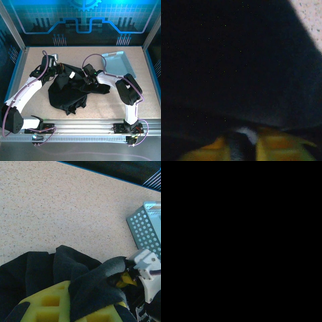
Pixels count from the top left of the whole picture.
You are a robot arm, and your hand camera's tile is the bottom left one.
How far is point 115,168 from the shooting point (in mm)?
516

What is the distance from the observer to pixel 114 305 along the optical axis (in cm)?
6.3

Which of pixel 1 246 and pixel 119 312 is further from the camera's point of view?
pixel 1 246

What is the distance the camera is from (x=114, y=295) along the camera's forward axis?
0.232 ft

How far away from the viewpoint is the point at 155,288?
0.736 feet

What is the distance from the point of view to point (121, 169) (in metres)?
0.521

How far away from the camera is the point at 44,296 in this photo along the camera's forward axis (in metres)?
0.069

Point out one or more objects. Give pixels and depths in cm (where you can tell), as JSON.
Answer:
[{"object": "shirt", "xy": [29, 275]}, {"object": "speckled table", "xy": [29, 211], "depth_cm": 32.0}]

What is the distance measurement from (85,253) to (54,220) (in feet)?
0.391

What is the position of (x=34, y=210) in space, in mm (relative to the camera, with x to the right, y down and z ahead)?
(-118, -81, 327)

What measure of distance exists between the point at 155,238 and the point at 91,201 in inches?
8.58

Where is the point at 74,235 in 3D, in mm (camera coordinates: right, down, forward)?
(-16, -18, 355)

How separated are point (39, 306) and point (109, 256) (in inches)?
13.35

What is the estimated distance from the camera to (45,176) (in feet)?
1.244

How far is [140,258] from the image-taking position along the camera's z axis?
0.219 meters

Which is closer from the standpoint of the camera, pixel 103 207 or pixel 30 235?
pixel 30 235

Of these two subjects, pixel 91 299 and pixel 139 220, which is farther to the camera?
pixel 139 220

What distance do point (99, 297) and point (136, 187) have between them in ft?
2.001
